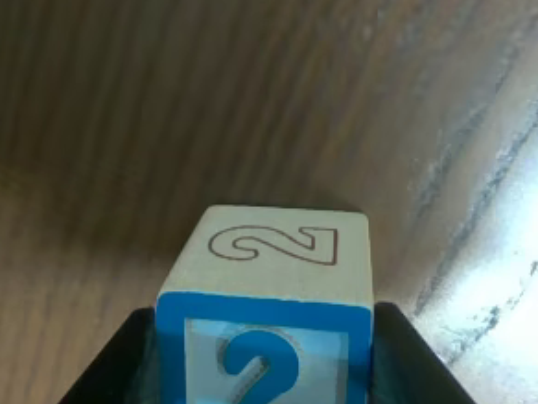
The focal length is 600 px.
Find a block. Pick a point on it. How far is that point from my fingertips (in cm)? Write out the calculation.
Where the fingertips would meet: pixel (253, 353), depth ≈ 9.5 cm
Block: pixel (266, 301), depth ≈ 7.7 cm
Forward = object depth - fingertip depth = 7.7 - 9.5 = -1.8 cm
Right of the fingertips ≈ 0.2 cm
Down from the fingertips ≈ -1.3 cm
Total distance = √(forward² + right² + down²) = √((-1.8)² + 0.2² + (-1.3)²) = 2.2 cm
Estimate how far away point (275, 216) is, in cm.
10.4
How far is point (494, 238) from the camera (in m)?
0.103
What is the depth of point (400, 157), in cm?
10.2
